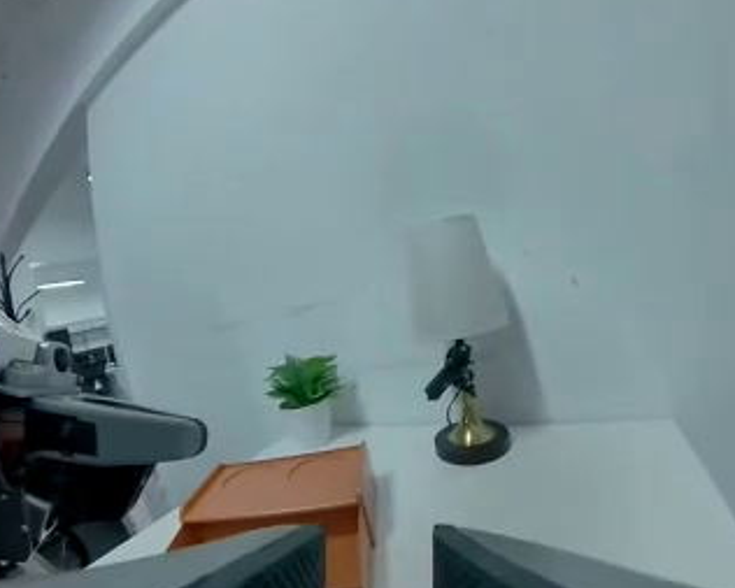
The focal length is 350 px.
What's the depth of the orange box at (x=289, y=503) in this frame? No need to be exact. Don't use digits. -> three hundred seventy-seven millimetres
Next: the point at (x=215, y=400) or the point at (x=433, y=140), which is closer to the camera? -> the point at (x=433, y=140)
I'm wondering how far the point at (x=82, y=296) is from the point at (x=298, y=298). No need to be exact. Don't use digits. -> four thousand seven hundred seventy-three millimetres
